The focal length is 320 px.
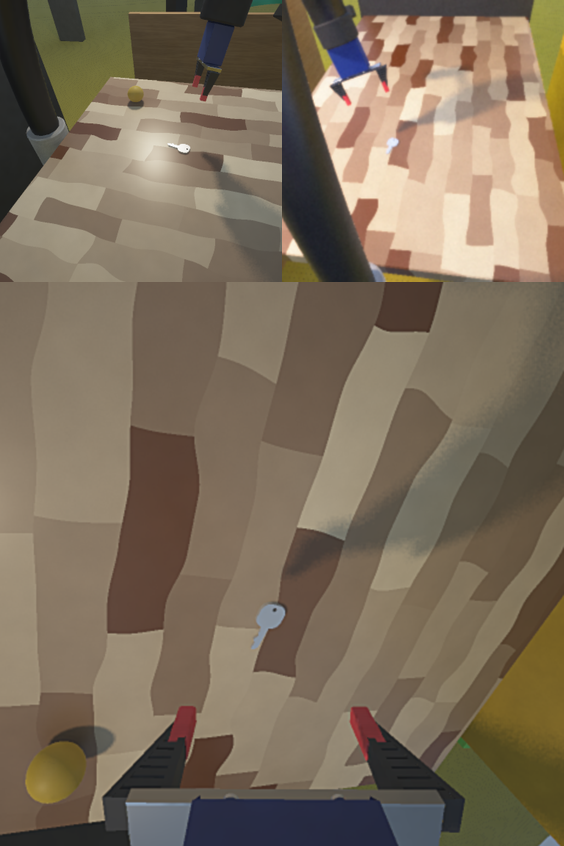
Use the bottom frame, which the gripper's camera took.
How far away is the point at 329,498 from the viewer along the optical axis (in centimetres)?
24.6

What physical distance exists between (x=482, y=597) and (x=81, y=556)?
0.380m

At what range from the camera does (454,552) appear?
31.7cm

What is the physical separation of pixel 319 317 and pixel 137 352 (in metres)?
0.106

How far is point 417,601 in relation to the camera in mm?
331

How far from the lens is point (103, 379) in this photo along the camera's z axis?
0.166 metres

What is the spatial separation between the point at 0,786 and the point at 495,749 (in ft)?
2.330

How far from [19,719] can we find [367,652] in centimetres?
31.6

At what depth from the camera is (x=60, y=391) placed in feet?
0.529

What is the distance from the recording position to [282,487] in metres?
0.229

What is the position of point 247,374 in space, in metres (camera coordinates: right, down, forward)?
(-0.021, -0.112, 0.190)

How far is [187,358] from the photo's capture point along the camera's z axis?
0.176 m

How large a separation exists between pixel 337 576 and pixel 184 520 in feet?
0.456

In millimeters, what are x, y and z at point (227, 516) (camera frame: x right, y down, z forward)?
(-39, -33, 225)

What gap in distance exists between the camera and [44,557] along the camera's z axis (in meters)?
0.193

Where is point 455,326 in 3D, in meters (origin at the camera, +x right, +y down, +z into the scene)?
(0.111, -0.154, 0.223)

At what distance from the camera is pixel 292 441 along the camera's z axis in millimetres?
217
